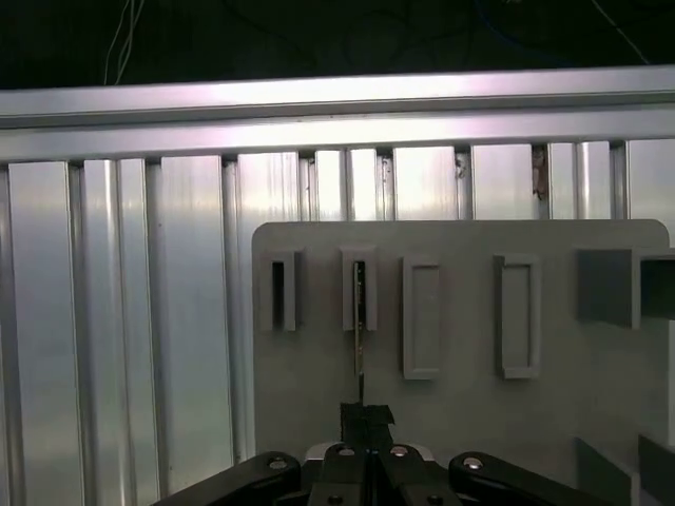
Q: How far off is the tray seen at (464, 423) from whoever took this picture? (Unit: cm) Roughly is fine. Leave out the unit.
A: 21
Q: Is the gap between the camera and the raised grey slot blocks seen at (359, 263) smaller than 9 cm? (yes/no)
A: no
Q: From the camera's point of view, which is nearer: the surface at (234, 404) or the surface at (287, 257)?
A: surface at (287, 257)
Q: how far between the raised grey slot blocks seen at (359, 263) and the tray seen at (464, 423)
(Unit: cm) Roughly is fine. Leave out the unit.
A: 10
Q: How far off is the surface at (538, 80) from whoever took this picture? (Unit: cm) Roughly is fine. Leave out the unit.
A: 21
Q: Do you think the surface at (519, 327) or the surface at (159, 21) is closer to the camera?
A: surface at (519, 327)
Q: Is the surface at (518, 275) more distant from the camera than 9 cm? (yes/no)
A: yes
